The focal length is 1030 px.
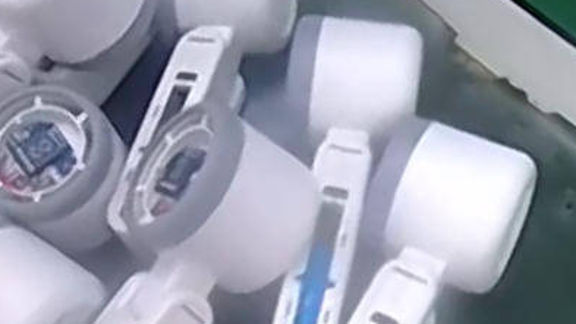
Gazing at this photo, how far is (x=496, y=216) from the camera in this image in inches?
15.36

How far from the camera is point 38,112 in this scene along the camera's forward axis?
41.5cm

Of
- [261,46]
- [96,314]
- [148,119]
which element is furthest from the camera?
[261,46]

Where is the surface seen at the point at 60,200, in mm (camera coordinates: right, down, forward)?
(-89, 15, 401)

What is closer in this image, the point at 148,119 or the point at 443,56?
the point at 148,119

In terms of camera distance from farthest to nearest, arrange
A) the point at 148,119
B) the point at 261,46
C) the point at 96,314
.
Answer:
the point at 261,46
the point at 148,119
the point at 96,314

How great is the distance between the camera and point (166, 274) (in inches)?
14.88

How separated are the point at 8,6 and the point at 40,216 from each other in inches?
3.34

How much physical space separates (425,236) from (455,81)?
11.3 cm

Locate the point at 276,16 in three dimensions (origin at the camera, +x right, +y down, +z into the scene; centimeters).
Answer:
(-0.6, -6.8, 47.8)

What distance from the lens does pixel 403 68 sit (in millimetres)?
436

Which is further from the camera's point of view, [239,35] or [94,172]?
[239,35]

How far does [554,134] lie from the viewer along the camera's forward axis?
1.495 ft

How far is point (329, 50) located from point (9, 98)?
5.23 inches

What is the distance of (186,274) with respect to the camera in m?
0.38

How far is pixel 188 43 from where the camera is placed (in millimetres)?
448

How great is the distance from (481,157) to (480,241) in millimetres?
32

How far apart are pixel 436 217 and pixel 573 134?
3.94 inches

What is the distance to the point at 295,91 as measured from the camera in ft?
1.42

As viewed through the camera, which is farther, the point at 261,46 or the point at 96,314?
the point at 261,46

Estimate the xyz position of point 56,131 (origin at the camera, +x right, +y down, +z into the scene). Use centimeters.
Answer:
(-9.4, -1.2, 41.2)

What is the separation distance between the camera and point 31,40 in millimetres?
420

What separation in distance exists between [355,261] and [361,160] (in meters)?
0.04
